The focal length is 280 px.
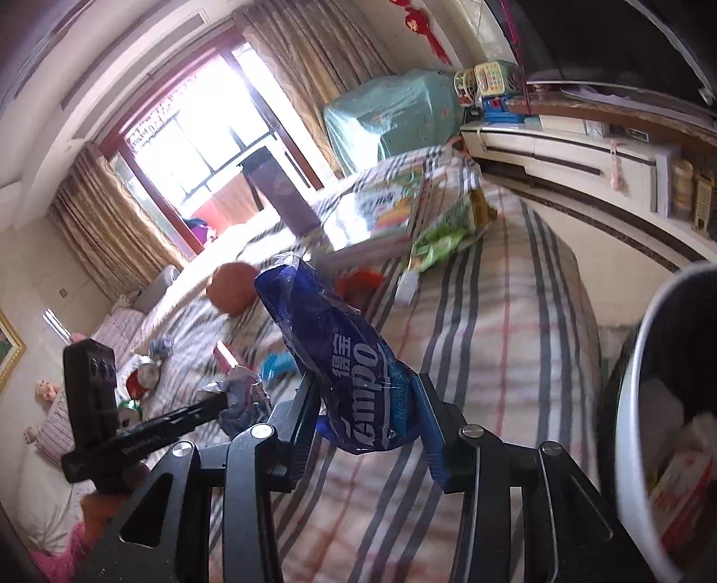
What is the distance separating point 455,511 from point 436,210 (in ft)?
1.035

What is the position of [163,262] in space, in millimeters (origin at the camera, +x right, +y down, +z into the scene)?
(-1906, -437, 2098)

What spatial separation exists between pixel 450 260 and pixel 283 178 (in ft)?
1.205

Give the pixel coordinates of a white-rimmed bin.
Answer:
(628,404)

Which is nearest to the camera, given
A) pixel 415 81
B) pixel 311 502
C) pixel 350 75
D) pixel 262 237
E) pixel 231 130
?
pixel 311 502

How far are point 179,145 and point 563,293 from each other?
4287 mm

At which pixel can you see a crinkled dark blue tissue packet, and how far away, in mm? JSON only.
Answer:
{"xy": [332, 323], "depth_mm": 116}

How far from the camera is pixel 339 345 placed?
0.373 feet

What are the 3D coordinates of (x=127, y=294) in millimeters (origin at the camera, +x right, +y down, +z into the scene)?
(-2375, -133, 2005)

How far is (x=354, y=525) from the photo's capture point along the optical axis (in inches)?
4.88

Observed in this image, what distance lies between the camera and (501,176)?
1.273 metres

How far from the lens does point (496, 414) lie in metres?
0.132

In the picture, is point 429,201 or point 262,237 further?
point 262,237

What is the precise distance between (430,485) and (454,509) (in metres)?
0.020

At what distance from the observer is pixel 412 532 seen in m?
0.108

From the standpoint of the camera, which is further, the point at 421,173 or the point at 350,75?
the point at 350,75

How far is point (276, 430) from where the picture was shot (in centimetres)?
7.9

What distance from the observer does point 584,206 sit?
0.818m

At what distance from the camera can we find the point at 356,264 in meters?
0.320
